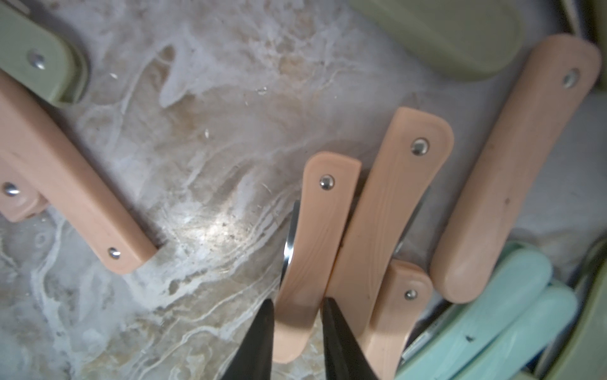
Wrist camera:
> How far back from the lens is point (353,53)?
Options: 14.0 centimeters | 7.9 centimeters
7.9 centimeters
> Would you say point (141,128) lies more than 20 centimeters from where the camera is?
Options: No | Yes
No
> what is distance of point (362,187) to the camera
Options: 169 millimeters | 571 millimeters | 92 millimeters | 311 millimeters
92 millimeters
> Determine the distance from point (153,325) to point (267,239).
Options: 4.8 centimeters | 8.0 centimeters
8.0 centimeters
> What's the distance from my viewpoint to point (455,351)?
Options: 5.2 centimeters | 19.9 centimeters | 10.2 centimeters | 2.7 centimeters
10.2 centimeters
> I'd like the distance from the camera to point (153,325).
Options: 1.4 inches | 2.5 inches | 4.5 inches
4.5 inches
